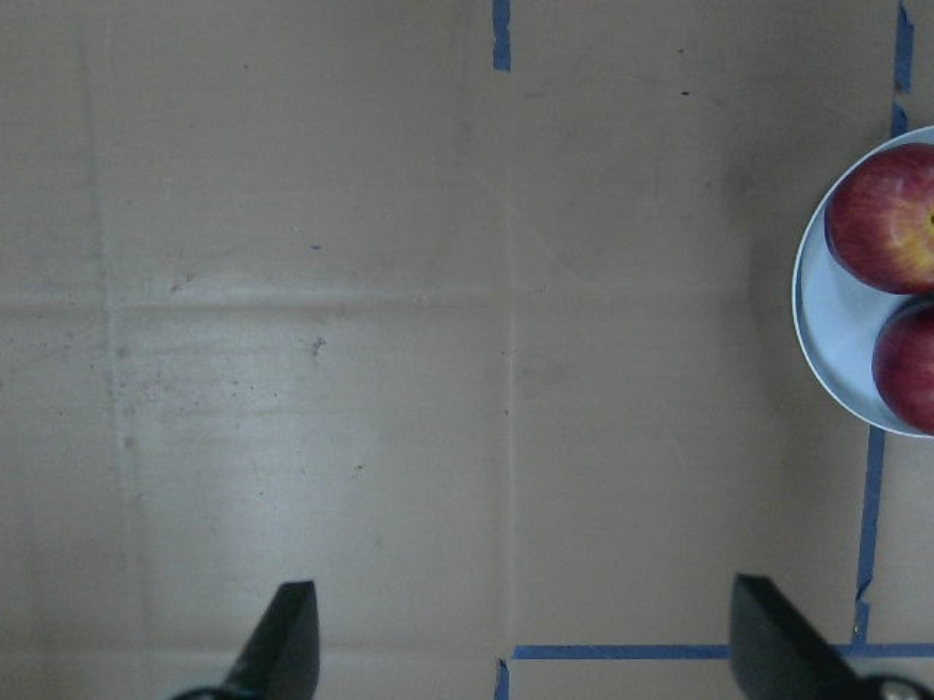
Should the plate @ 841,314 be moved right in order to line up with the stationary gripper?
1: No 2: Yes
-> 1
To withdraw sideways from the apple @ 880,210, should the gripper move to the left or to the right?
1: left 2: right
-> 1
